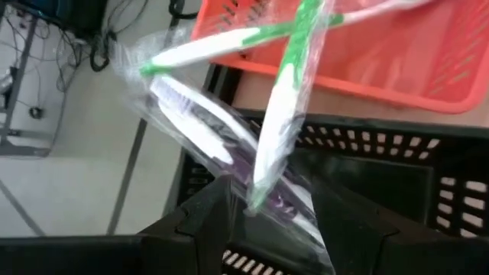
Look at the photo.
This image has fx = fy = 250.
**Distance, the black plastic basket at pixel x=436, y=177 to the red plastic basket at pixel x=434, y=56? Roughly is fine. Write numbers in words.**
Seven centimetres

